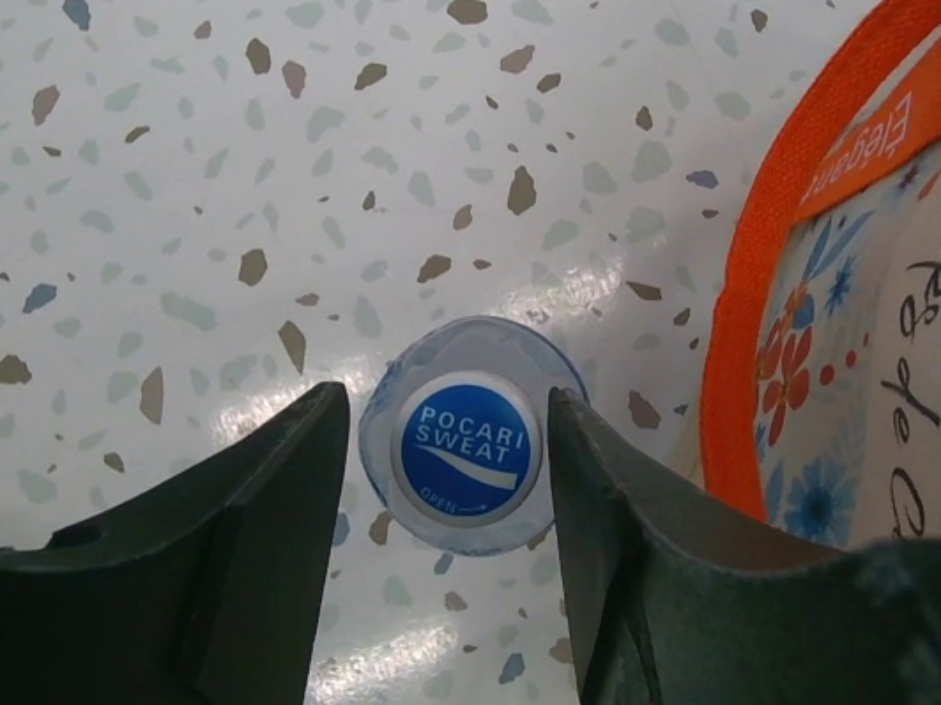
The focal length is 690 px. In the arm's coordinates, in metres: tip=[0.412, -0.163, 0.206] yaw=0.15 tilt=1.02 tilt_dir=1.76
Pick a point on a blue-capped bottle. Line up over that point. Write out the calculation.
Blue-capped bottle: at (455, 417)
Going straight down, the gripper lands at: (445, 400)
Error right in the picture ~ 0.004 m
Error up in the picture ~ -0.004 m
Picture right, in the arm's axes = (cos(yaw), sin(yaw)) = (cos(0.15), sin(0.15)) = (0.989, 0.149)
Picture up, in the arm's axes = (-sin(yaw), cos(yaw)) = (-0.149, 0.989)
Move = error right * picture right + error up * picture up = 0.004 * (0.989, 0.149) + (-0.004) * (-0.149, 0.989) = (0.005, -0.003) m
Goal = tip + move = (0.412, -0.163) + (0.005, -0.003) = (0.417, -0.166) m
Distance to move = sqrt(0.005**2 + (-0.003)**2) = 0.006 m
Lined up already (within 0.02 m)? 0.006 < 0.02, so yes
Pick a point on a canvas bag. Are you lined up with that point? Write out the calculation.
Canvas bag: at (871, 394)
Going straight down, the gripper lands at: (445, 400)
Error right in the picture ~ 0.109 m
Error up in the picture ~ 0.002 m
Picture right, in the arm's axes = (cos(yaw), sin(yaw)) = (cos(0.15), sin(0.15)) = (0.989, 0.149)
Picture up, in the arm's axes = (-sin(yaw), cos(yaw)) = (-0.149, 0.989)
Move = error right * picture right + error up * picture up = 0.109 * (0.989, 0.149) + 0.002 * (-0.149, 0.989) = (0.108, 0.018) m
Goal = tip + move = (0.412, -0.163) + (0.108, 0.018) = (0.520, -0.145) m
Distance to move = sqrt(0.108**2 + 0.018**2) = 0.109 m
Lined up (within 0.02 m)? 0.109 >= 0.02, so no
